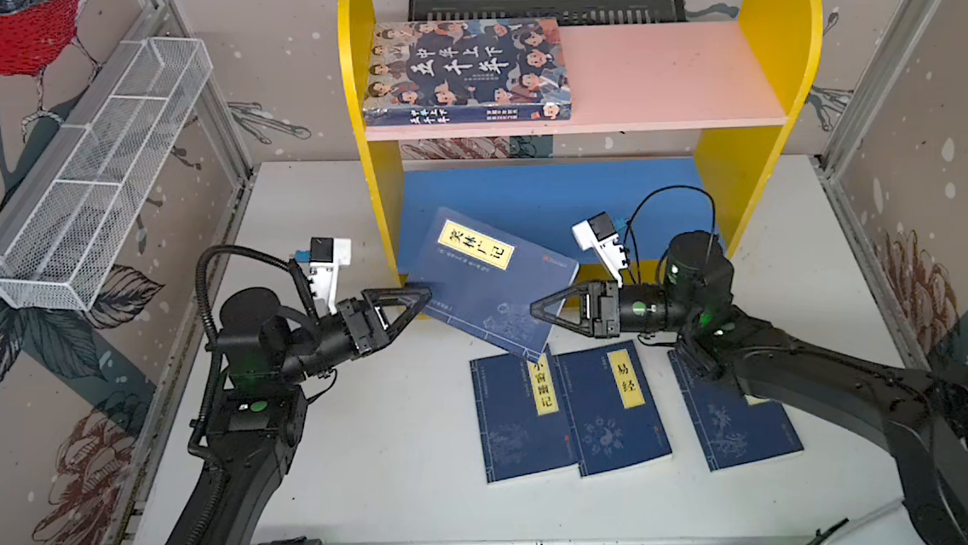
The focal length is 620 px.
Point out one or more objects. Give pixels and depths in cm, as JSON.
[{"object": "large illustrated colourful book", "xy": [439, 71], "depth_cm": 73.0}, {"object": "black vent panel", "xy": [633, 0], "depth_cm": 95.3}]
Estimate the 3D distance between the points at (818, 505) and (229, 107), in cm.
115.8
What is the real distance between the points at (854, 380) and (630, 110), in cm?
36.2
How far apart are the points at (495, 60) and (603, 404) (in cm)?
51.2
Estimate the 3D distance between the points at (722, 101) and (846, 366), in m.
0.332
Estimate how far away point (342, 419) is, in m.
0.891
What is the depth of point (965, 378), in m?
0.478
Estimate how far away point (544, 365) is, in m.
0.935
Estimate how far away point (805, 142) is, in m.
1.207
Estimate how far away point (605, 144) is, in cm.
124.9
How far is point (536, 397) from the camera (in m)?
0.904
